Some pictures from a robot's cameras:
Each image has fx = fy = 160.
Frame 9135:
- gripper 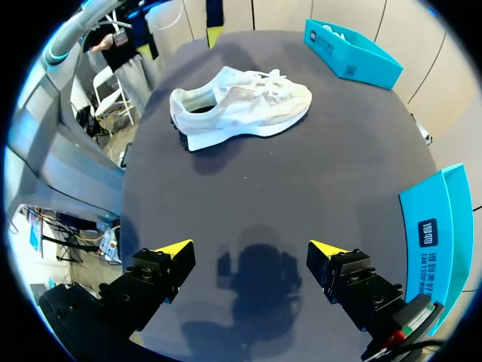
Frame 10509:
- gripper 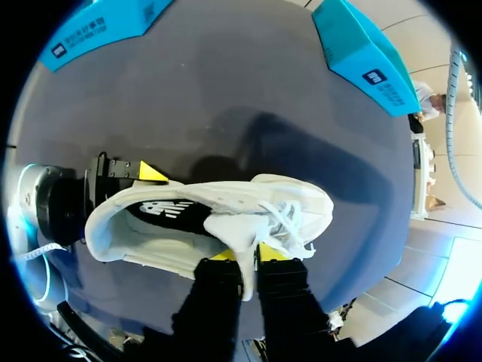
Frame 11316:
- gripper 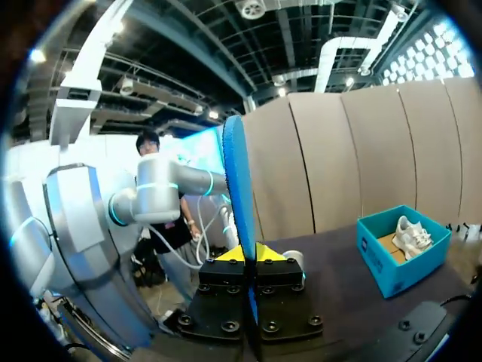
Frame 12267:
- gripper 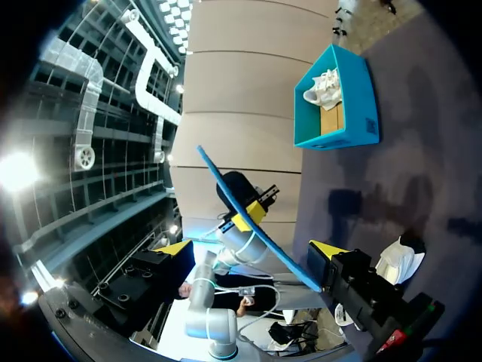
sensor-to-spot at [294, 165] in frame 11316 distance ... 157.3 centimeters
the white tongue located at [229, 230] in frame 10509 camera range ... 11.2 centimeters
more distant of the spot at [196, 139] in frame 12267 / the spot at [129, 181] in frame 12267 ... The spot at [129, 181] in frame 12267
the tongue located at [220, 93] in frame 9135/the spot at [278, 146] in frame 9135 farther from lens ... The spot at [278, 146] in frame 9135
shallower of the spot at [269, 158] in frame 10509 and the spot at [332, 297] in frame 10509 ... The spot at [269, 158] in frame 10509
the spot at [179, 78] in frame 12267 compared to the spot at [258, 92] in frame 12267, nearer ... The spot at [258, 92] in frame 12267
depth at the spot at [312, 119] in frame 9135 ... 31.9 centimeters
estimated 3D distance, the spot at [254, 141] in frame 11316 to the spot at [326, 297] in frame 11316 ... 170.5 centimeters
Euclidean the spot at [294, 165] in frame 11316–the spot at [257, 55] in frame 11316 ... 418.6 centimeters
